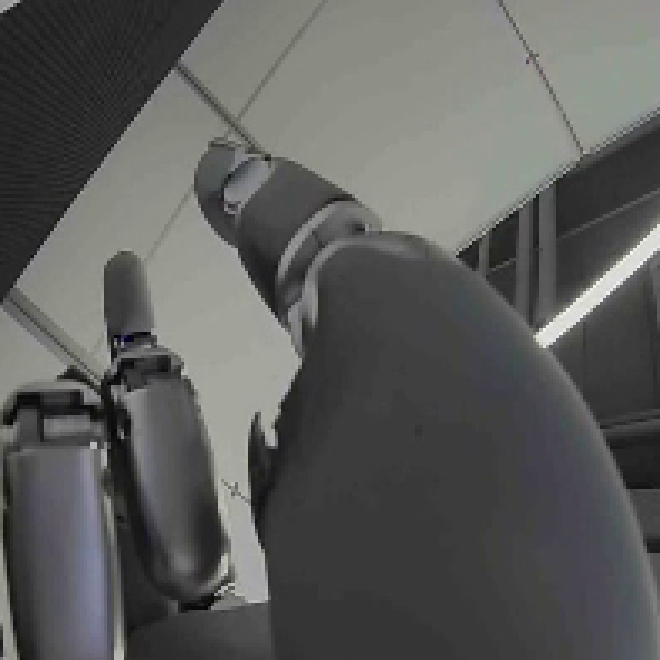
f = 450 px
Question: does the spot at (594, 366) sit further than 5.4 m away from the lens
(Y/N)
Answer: N

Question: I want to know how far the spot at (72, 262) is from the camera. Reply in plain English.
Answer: In this image, the depth of the spot at (72, 262) is roughly 1.25 m.

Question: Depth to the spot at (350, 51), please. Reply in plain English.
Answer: The depth of the spot at (350, 51) is 1.44 m.

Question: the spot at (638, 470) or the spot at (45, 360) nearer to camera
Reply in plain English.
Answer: Looking at the spot at (638, 470) and the spot at (45, 360), what sits nearer the lens is the spot at (45, 360).

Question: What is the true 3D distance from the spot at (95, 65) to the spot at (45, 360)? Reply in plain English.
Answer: The vector from the spot at (95, 65) to the spot at (45, 360) has a length of 0.98 m.

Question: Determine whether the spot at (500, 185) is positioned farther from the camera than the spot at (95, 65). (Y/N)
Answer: Y

